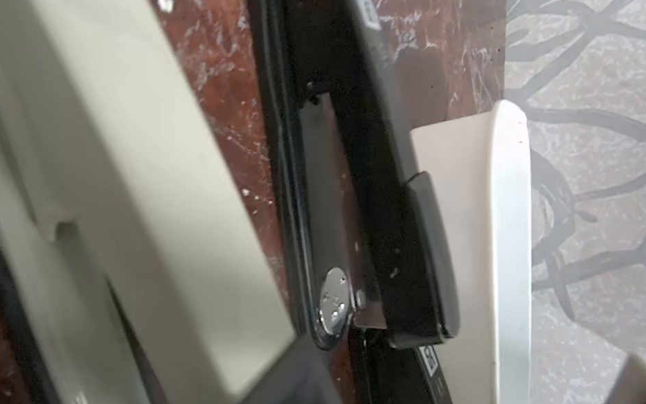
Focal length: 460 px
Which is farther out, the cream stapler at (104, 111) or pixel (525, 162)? It's pixel (525, 162).
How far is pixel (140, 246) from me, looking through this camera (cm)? I'd estimate 7.9 centimetres.
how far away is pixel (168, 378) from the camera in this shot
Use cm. About 8.6 centimetres from the camera.
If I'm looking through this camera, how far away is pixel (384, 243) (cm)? 17.8 centimetres from the camera.
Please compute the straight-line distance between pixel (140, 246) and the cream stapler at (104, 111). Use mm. Just about 22 millimetres.
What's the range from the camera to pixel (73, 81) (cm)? I'd say 7.6 centimetres.
